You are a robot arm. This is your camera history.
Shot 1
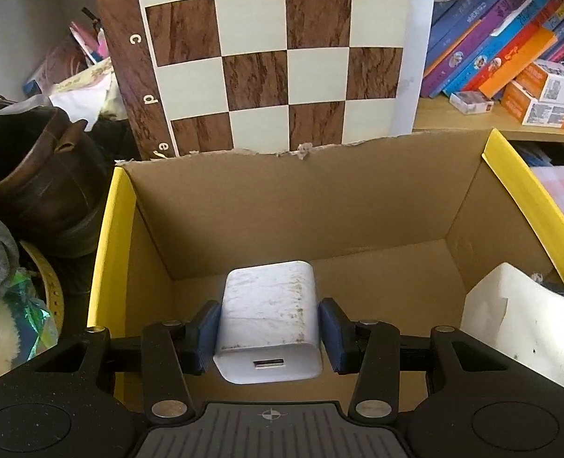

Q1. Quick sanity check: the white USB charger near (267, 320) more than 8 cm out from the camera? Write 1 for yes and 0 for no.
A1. 1

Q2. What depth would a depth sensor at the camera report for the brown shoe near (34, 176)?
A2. about 16.1 cm

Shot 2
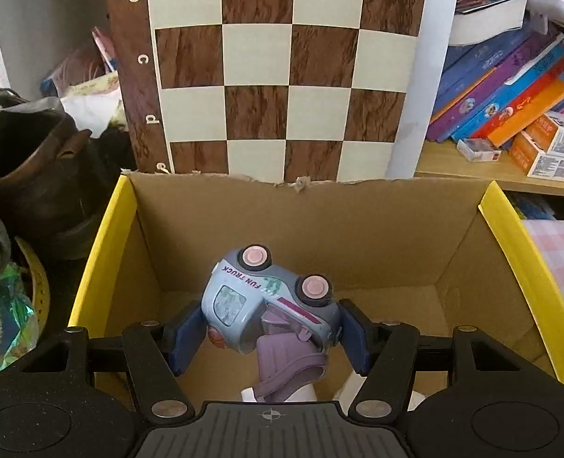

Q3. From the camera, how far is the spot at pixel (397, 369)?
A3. about 7.5 cm

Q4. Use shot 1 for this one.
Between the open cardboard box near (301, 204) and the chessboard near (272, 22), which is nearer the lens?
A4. the chessboard

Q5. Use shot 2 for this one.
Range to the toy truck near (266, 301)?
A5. about 12.8 cm

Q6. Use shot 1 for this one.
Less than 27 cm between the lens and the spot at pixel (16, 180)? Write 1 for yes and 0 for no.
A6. 1

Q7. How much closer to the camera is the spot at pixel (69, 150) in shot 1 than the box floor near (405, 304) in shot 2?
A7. 10.6 cm

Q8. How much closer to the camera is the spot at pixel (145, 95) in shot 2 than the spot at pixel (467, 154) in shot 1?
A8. 5.6 cm

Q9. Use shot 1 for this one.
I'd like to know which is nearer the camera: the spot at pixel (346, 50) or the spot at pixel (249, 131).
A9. the spot at pixel (346, 50)

